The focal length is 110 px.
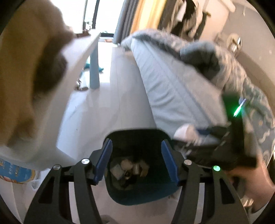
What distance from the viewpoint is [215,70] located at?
29.1 centimetres

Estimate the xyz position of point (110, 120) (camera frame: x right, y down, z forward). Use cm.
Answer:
(-16.7, 3.7, 65.3)

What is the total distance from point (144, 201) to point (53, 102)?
29.7 cm

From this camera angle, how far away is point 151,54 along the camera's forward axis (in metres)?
0.566

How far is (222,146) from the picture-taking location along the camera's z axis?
0.116 meters

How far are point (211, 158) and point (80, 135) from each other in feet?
2.012

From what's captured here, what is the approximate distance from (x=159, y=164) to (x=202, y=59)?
17.78 inches

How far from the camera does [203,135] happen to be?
0.198m

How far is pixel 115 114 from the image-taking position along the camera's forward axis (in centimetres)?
68.6

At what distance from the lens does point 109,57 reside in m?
1.172

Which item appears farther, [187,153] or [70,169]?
[187,153]

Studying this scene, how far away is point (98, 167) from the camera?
0.071 m

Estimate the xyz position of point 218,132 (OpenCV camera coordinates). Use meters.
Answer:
(0.163, 0.036, 0.160)

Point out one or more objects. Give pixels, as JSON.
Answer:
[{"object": "dark blue trash bin", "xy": [137, 195]}]

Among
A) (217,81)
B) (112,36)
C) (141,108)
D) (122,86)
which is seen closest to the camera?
(217,81)

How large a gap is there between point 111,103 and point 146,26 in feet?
4.981

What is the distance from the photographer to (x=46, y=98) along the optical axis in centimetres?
11.6
